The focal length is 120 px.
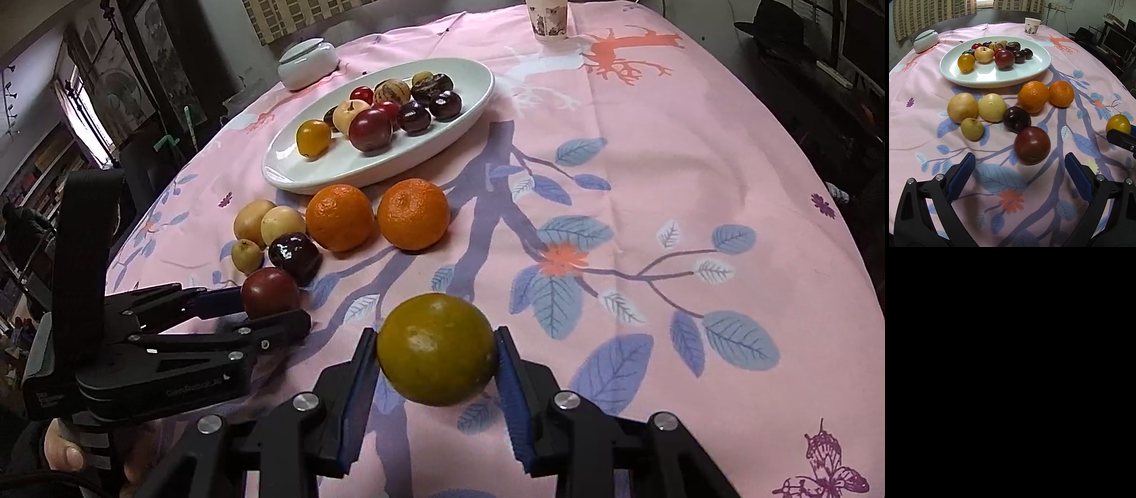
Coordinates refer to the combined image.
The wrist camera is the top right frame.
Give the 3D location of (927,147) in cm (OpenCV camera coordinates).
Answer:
(-12.1, 3.4, 13.0)

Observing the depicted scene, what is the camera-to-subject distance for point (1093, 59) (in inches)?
12.32

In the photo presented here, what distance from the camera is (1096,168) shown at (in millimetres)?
118

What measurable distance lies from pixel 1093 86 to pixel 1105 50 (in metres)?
1.44

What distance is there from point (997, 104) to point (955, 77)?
12.7 centimetres

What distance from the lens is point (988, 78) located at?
204mm

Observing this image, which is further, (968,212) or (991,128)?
(991,128)

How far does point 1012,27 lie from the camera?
0.47 meters

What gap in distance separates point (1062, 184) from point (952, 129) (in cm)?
15.7

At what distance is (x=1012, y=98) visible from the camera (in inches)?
7.26

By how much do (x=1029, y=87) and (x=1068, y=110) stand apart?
0.08 m

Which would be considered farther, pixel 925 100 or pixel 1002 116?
pixel 925 100

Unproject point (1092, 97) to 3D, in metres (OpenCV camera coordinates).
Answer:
(0.166, -0.053, 0.197)

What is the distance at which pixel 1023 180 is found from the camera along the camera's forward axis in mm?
117

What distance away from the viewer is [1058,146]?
0.14m

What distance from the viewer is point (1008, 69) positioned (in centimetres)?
22.5

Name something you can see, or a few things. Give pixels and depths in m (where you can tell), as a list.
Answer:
- dark purple plum (1017,119): 0.136 m
- white oval plate (991,76): 0.210 m
- paper cup (1032,26): 0.366 m
- lidded white dish (925,41)
- dark red plum (1032,145): 0.109 m

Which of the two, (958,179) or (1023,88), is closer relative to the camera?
(958,179)
